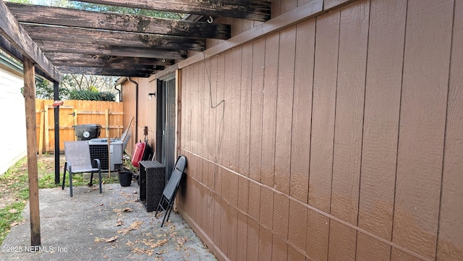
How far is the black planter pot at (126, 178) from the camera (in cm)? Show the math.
Edge pixels: (125, 171), (125, 186)
Actual span: about 30.9 cm
Span in the image = 186 - 171 = 15 px
Focal length: about 310 px
Depth = focal length * actual span / span in the image = 310 * 30.9 / 15 = 638.6 cm
